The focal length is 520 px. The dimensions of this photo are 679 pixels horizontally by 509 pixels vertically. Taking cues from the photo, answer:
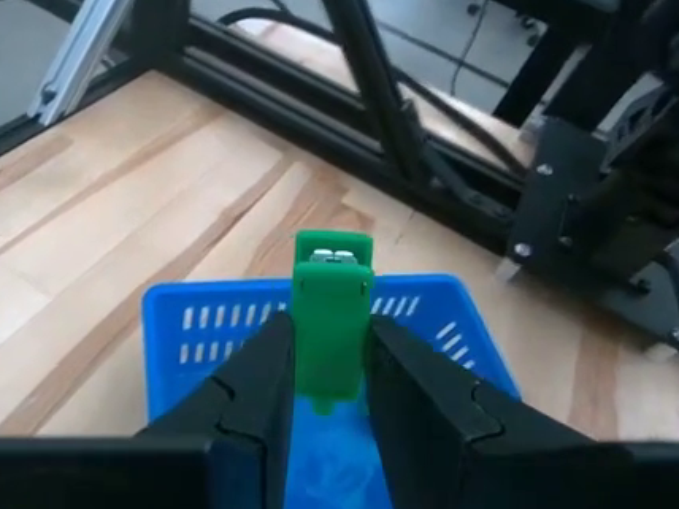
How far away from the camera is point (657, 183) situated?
0.305m

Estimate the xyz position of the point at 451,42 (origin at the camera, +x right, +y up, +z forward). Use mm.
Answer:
(561, 1082, 2678)

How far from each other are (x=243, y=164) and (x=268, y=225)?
0.058m

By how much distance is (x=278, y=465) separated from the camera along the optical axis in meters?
0.074

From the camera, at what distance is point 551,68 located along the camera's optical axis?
3.370 feet

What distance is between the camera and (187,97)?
385mm

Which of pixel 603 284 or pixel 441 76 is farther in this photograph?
pixel 441 76

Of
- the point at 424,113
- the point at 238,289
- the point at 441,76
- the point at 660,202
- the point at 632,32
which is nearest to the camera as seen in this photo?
the point at 238,289

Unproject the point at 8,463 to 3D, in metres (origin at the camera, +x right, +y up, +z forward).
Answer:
(-0.023, -0.014, 0.033)

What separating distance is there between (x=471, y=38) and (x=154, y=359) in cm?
295.0

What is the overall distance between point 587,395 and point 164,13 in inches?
15.11

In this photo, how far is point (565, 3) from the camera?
654 millimetres

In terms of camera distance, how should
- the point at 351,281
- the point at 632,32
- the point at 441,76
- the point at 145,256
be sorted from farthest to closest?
the point at 441,76 → the point at 632,32 → the point at 145,256 → the point at 351,281

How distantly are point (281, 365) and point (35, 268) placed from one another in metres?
0.229

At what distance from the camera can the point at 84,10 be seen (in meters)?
0.322

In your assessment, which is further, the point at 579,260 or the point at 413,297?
the point at 579,260

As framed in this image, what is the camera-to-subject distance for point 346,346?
0.346 ft

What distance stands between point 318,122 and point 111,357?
0.751ft

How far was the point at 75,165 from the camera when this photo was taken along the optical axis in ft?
1.005

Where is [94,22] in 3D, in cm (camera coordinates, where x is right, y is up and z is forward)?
(-16.2, 15.4, 32.3)

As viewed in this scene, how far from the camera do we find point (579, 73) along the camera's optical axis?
26.26 inches

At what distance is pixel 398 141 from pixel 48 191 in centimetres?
22.4

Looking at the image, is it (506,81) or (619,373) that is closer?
(619,373)
